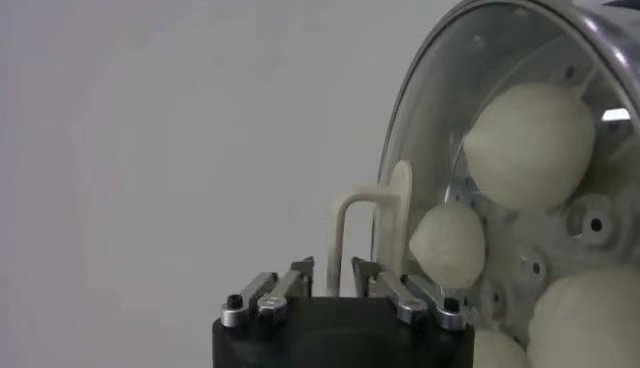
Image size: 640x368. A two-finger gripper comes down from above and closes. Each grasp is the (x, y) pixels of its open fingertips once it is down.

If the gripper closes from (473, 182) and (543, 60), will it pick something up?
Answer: No

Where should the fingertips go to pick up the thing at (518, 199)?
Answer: [[510, 219], [538, 72]]

